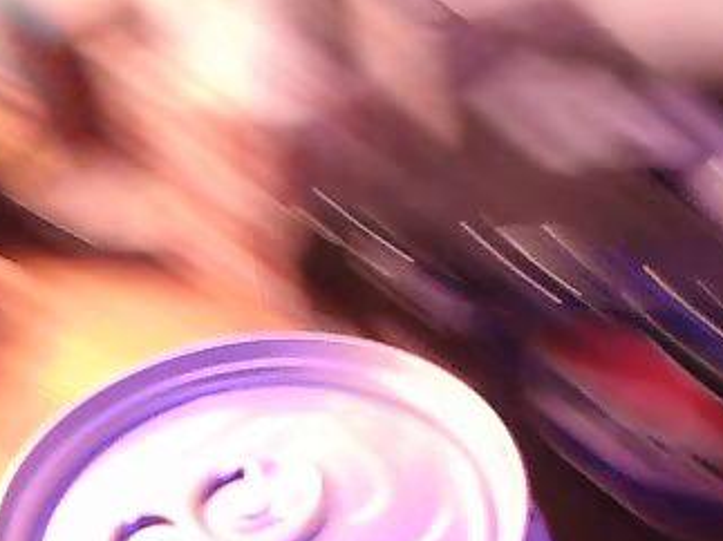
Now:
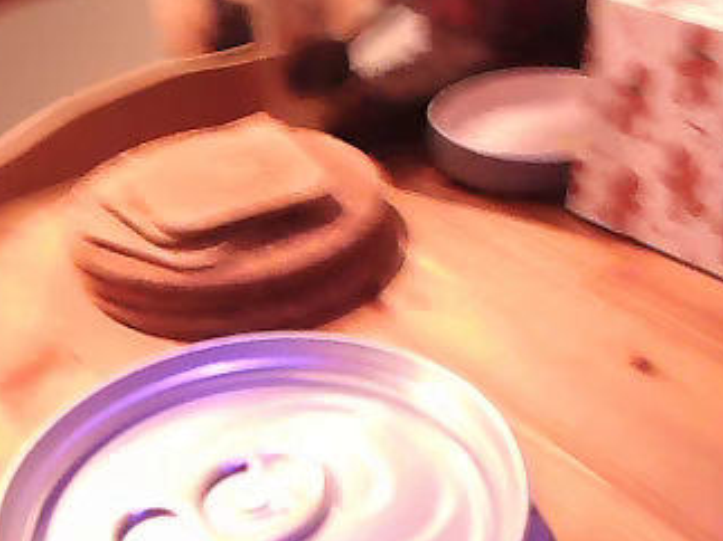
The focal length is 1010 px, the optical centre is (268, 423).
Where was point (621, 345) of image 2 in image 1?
hidden
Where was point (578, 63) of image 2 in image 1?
hidden
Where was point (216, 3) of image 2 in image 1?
out of view
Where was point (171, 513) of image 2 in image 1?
moved
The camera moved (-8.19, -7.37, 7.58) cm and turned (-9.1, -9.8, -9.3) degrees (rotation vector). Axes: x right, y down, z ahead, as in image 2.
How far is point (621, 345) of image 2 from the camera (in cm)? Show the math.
Same point in image 1: hidden, so can't triangulate
Depth by eye ≈ 47.9 cm
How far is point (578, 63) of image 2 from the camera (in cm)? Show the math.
Same point in image 1: hidden, so can't triangulate
Depth by eye ≈ 68.9 cm
